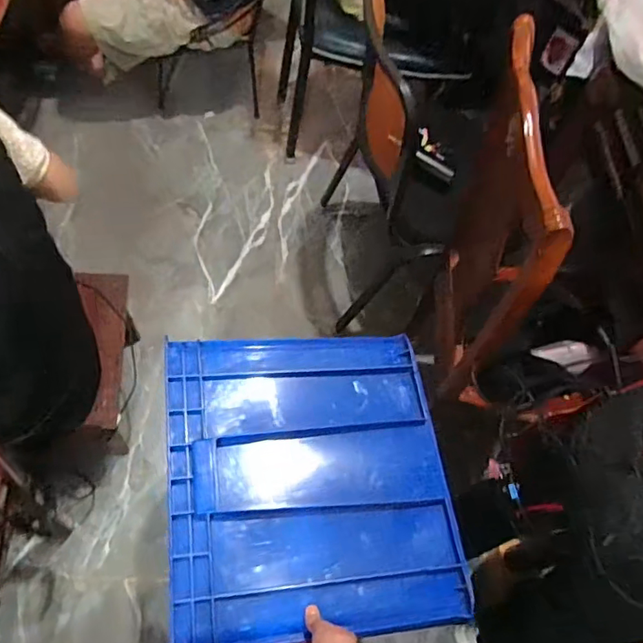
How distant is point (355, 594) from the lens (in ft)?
2.156

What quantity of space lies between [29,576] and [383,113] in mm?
1466

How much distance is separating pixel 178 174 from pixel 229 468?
57.25 inches

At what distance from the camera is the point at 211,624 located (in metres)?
0.599

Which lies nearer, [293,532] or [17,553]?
[293,532]

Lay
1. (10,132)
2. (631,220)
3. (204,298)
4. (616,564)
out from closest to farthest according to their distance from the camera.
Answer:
1. (616,564)
2. (10,132)
3. (631,220)
4. (204,298)

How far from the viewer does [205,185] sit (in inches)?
76.62

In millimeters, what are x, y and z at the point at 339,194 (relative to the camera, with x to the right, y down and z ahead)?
(67, -476, 2121)

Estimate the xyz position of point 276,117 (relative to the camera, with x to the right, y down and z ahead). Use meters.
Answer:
(-0.202, -0.874, 2.427)

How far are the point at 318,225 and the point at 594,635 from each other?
152.3 centimetres

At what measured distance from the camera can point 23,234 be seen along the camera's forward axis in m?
0.850

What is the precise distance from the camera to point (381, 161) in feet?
4.894

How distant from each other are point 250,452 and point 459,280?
69.9 cm

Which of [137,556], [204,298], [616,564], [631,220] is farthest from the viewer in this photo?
[204,298]

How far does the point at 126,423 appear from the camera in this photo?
1.375 metres

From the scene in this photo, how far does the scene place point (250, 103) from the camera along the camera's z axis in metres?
2.168

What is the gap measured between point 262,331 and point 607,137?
1.020 metres

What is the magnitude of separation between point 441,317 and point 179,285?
850 mm

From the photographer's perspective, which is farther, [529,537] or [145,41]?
[145,41]

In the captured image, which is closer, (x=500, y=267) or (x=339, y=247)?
(x=500, y=267)

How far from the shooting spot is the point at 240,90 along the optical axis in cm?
215.6

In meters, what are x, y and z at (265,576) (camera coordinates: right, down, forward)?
(-0.076, 0.347, 0.654)

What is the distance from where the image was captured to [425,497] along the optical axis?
2.441ft
